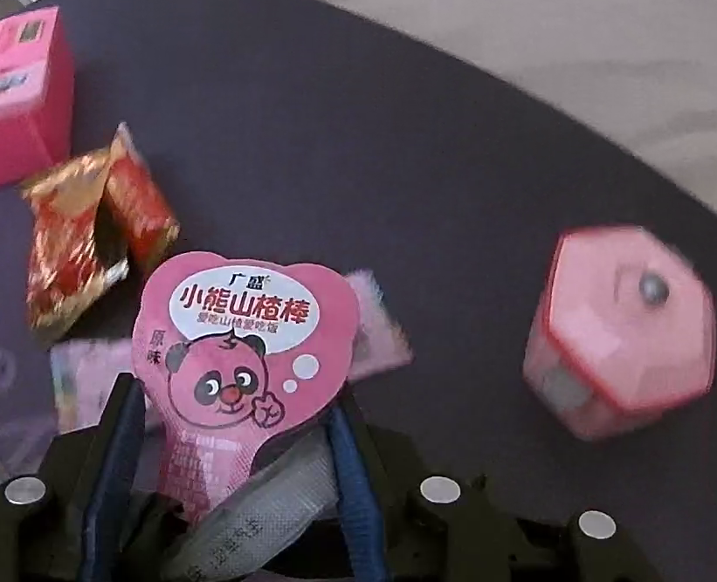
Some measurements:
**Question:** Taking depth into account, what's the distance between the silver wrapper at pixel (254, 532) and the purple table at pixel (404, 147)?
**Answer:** It's about 7.5 in.

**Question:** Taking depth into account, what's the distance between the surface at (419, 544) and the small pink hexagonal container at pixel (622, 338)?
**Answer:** It's about 4.0 in.

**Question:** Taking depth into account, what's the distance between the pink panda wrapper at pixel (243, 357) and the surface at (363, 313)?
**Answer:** It's about 3.3 in.

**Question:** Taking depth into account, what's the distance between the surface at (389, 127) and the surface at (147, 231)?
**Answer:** It's about 5.1 in.

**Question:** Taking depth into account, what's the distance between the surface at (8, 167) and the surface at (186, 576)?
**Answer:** It's about 8.5 in.

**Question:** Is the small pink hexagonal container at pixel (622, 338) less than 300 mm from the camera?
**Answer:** yes

